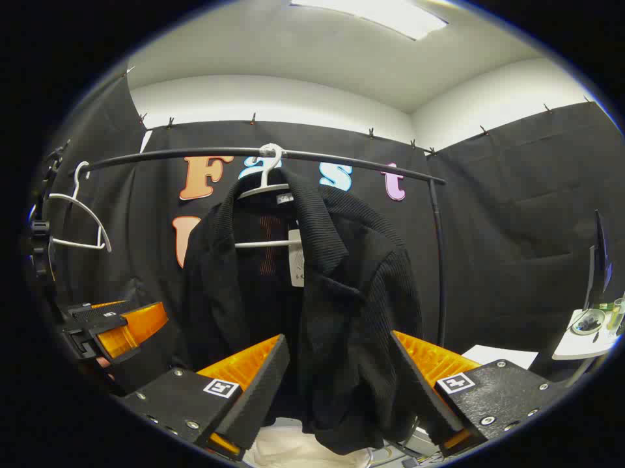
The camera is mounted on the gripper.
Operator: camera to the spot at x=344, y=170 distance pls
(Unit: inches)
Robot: The spot at x=344, y=170 sits about 49.5 inches away.
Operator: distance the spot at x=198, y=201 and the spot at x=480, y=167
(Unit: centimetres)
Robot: They're about 193.7 centimetres apart.
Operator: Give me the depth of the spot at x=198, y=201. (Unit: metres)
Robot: The camera is 0.969 metres from the spot at x=198, y=201.
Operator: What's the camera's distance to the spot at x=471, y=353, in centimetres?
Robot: That's 69.1 centimetres.
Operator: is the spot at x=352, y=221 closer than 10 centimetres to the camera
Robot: no
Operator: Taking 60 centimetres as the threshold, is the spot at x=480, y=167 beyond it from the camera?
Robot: yes
